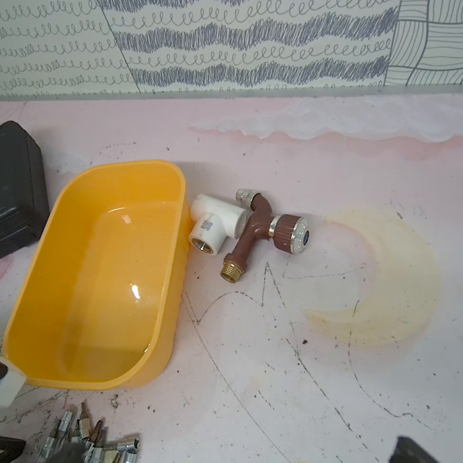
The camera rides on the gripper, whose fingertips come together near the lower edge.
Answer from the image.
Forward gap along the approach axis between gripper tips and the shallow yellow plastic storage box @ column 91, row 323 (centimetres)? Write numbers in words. twenty-five centimetres
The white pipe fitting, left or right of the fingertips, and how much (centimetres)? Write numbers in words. two centimetres to the left
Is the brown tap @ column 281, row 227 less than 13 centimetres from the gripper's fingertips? no
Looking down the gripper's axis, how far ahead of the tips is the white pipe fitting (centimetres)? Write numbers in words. twenty-nine centimetres
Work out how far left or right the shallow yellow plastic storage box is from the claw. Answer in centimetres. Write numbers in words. seventeen centimetres to the left
